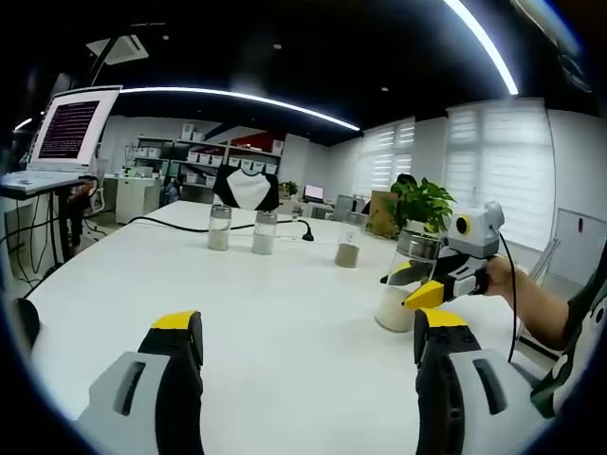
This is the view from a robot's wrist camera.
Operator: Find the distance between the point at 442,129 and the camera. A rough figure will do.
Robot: 221 centimeters
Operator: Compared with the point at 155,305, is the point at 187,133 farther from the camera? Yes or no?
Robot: yes
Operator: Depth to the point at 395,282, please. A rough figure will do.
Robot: 21 centimeters
